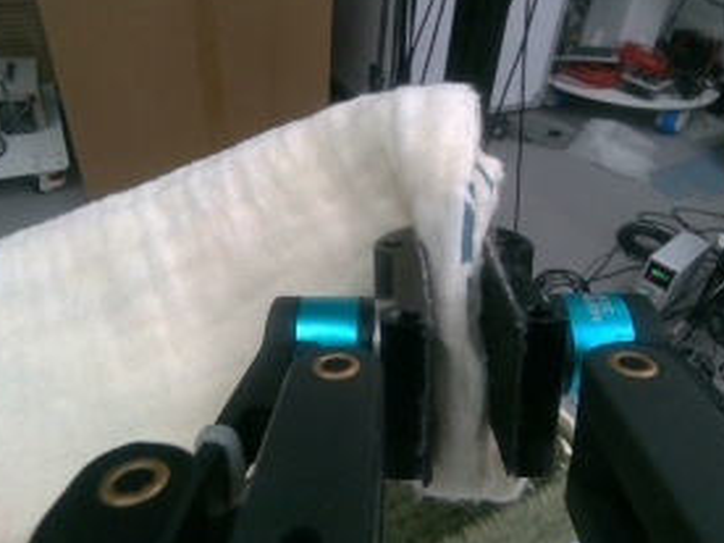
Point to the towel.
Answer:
[137, 323]

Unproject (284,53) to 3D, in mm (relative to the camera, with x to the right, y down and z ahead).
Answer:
(-223, -633, 1649)

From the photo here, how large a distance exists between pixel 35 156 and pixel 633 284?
5.782ft

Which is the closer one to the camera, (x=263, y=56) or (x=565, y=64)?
(x=263, y=56)

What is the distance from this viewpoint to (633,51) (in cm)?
241.8

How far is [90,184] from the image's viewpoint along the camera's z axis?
1.65 m

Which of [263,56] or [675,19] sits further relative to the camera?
[675,19]

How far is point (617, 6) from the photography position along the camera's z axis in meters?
2.46

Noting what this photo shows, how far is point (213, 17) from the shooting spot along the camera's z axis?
1.50 metres

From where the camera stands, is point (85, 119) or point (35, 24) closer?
point (85, 119)

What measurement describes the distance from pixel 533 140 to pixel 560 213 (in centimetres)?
53.0

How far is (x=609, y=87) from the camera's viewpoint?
7.923ft

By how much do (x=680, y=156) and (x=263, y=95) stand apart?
1.70m

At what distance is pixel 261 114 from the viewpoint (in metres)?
1.74

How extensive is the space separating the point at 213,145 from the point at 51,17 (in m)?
0.52

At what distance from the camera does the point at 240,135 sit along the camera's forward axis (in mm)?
1748

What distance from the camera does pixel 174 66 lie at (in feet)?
5.04

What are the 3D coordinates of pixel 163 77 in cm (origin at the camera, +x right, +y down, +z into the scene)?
(-53.2, -52.4, 154.4)
